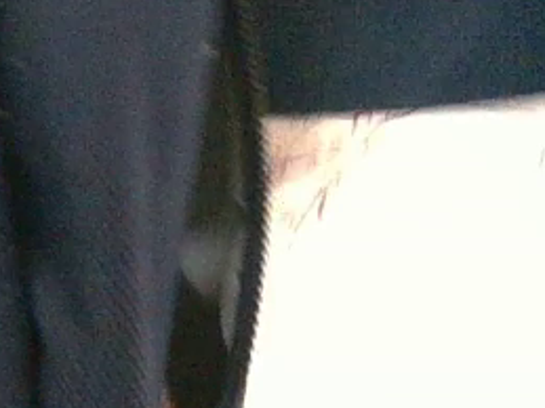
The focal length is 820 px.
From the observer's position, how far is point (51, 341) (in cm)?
9.1

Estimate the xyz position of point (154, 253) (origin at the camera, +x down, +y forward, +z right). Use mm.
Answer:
(6, 95, -14)

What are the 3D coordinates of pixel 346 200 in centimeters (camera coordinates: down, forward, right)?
(0.0, 14.5, 1.2)

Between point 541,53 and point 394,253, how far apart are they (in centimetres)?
4.0

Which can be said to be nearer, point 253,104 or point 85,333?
point 85,333

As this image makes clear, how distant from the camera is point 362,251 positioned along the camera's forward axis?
0.147 metres

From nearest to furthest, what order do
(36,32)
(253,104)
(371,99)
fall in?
(36,32), (253,104), (371,99)

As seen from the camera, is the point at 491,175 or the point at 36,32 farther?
the point at 491,175

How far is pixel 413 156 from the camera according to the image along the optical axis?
14.5 cm

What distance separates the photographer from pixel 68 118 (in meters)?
0.088

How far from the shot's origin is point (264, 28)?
0.454 ft

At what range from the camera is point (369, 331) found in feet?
0.491

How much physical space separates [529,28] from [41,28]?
88 millimetres

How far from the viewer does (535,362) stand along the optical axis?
0.501 ft

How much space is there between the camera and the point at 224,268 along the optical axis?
121mm

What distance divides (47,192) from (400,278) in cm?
7.7

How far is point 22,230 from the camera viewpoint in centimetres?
9.0

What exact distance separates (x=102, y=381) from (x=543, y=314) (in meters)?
0.089

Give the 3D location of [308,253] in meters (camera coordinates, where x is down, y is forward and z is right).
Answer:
(0.009, 0.146, 0.006)

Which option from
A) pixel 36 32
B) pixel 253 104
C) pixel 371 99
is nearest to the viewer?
pixel 36 32

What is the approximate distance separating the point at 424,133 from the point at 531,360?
0.146 ft
